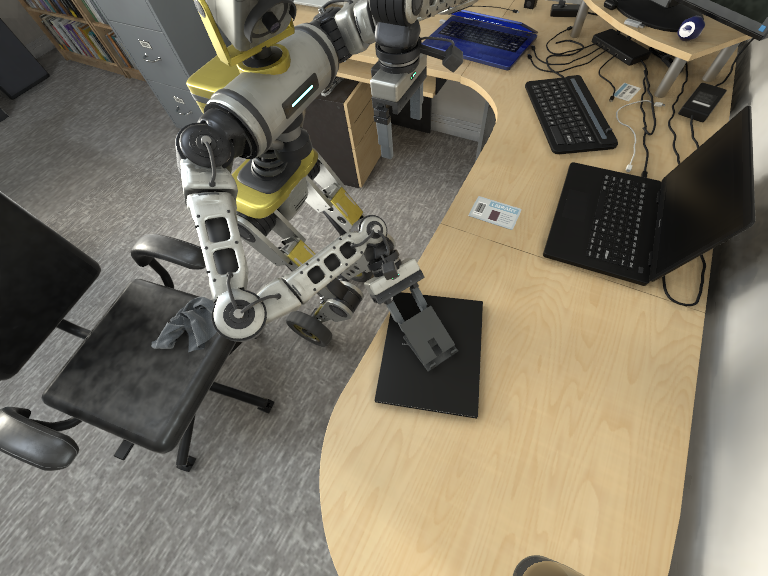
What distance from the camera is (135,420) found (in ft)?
3.349

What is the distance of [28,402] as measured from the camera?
1581mm

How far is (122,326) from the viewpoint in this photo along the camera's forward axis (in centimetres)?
118.1

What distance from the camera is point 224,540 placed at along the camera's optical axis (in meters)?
1.261

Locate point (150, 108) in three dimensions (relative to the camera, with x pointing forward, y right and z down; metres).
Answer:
(2.669, -1.733, -1.332)

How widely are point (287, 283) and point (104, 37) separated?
3333 mm

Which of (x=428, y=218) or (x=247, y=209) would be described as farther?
(x=428, y=218)

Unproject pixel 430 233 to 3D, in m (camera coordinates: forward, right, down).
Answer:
(1.866, 0.241, -0.283)

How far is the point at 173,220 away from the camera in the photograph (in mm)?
2067

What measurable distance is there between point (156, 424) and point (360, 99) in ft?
5.144

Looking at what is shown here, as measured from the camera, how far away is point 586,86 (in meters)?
1.142

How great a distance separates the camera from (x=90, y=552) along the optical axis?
50.26 inches

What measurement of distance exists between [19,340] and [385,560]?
1.210 meters

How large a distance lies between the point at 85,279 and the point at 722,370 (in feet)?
5.700

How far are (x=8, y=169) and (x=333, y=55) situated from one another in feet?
9.744

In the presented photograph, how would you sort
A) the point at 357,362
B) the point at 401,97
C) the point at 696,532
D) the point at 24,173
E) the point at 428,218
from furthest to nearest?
the point at 24,173, the point at 428,218, the point at 357,362, the point at 696,532, the point at 401,97

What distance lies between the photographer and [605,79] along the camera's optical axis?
1.177m

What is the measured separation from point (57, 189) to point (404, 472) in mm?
2844

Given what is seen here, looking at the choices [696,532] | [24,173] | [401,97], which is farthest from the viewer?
[24,173]

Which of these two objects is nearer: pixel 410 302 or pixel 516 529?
pixel 516 529

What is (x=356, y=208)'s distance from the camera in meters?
1.210

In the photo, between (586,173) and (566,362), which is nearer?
(566,362)

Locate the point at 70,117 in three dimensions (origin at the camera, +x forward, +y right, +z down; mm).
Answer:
(2697, -2351, -1279)
